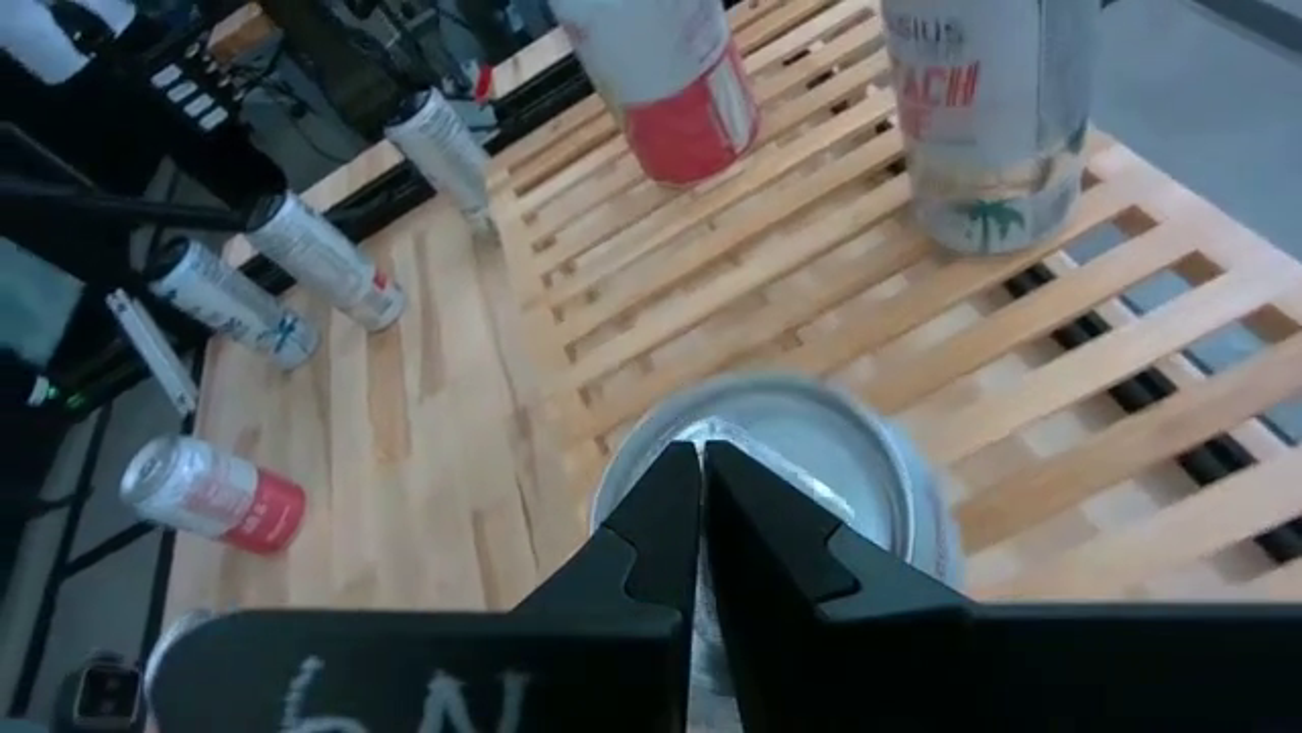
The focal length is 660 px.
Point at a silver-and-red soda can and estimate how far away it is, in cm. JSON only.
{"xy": [196, 489], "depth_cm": 48.5}
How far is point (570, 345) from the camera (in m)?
0.315
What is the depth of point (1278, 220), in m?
1.168
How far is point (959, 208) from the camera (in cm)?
23.0
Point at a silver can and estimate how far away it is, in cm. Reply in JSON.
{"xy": [991, 58], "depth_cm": 17.9}
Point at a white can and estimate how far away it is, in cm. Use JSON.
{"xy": [296, 237], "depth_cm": 56.5}
